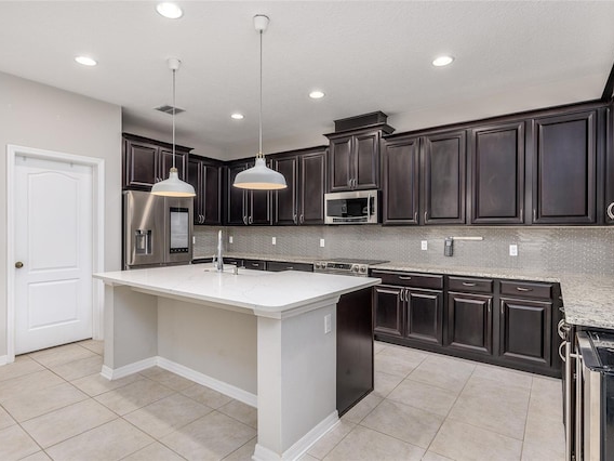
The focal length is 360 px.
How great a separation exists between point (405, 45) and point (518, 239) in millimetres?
2330

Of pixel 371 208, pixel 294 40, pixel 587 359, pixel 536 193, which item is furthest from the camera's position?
pixel 371 208

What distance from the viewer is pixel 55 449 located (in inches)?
80.9

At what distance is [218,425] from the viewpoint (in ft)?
7.71

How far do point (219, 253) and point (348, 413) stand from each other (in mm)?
1693

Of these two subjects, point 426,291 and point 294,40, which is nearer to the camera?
point 294,40

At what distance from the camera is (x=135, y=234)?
4.32 metres

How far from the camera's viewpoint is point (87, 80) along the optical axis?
3455mm

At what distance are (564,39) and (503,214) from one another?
60.9 inches

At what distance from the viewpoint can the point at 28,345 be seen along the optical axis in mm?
3649

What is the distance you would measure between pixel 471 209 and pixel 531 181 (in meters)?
0.58

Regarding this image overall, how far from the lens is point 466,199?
3813mm

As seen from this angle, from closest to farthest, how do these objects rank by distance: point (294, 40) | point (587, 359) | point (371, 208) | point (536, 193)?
point (587, 359) → point (294, 40) → point (536, 193) → point (371, 208)

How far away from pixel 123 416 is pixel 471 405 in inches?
99.2

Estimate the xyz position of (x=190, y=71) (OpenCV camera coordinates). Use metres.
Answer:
(-1.08, -1.48, 3.29)

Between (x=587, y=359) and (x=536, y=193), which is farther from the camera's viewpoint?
(x=536, y=193)

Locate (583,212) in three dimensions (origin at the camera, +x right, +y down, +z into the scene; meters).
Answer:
(2.44, -0.16, 3.21)

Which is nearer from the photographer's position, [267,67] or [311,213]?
[267,67]

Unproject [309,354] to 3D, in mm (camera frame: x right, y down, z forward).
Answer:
(15, 754, 2169)

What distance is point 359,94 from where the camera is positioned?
388 centimetres

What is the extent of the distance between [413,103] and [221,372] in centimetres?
350

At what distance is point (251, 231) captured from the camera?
20.5 feet

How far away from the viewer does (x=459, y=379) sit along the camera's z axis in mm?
3169
